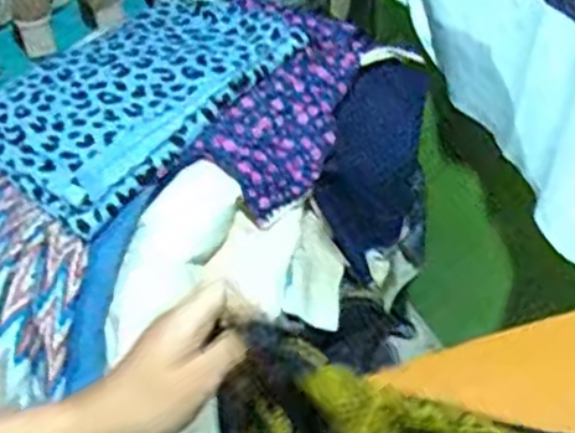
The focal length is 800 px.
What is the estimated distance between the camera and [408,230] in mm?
1190

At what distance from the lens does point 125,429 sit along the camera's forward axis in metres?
0.432

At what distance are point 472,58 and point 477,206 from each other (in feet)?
1.038

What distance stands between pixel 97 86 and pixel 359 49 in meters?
0.332

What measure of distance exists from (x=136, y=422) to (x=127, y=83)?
1.902 feet

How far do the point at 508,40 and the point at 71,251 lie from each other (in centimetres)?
56.8

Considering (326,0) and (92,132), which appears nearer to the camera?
(92,132)

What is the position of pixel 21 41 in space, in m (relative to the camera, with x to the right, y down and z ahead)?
(-0.423, -0.278, 1.245)

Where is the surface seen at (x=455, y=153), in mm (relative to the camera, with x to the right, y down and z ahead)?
(262, -99, 1254)

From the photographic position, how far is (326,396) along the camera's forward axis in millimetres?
491

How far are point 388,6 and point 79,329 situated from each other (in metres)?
0.728

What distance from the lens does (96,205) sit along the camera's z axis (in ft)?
2.766

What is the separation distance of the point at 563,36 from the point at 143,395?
0.658 metres

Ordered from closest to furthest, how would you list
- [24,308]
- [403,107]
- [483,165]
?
[24,308] → [403,107] → [483,165]

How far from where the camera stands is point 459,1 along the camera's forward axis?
1.047 metres

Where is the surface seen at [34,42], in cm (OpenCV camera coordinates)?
(-40.4, -27.7, 124.8)

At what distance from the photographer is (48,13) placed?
1229 mm

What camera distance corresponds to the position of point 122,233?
85.4cm

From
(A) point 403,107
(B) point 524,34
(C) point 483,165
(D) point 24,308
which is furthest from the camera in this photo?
(C) point 483,165

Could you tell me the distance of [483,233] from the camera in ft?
4.313

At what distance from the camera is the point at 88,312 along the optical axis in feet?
2.738

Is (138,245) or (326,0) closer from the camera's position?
(138,245)

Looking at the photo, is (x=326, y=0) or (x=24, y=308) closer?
(x=24, y=308)
